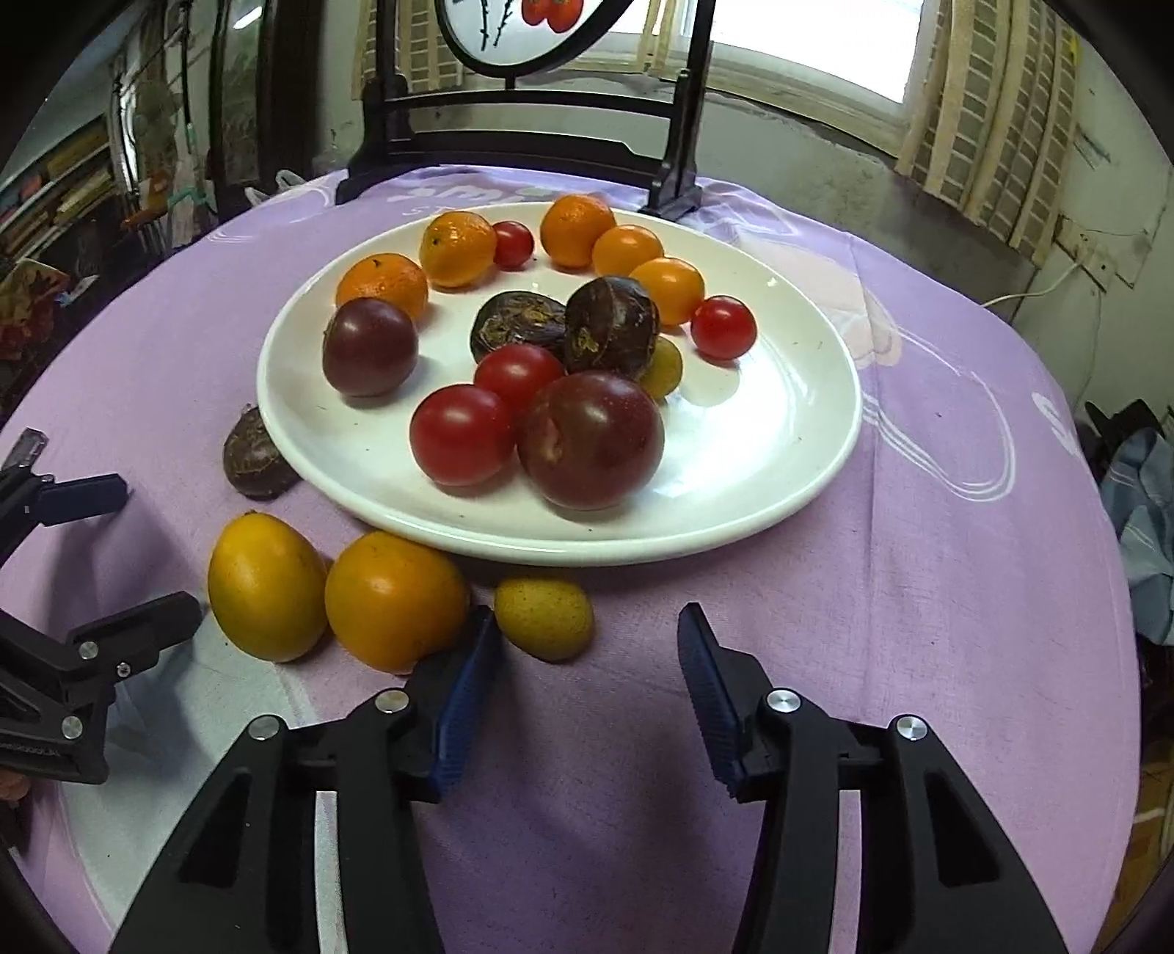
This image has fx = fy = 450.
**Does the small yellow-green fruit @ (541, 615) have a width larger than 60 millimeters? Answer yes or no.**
no

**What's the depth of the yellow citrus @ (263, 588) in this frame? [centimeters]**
About 9.0 centimeters from the camera.

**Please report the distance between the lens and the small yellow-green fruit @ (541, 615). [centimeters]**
Estimated at 11.1 centimeters.

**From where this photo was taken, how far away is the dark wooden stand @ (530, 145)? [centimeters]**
Around 32.4 centimeters.

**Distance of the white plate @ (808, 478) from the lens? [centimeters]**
Somewhere near 12.3 centimeters.

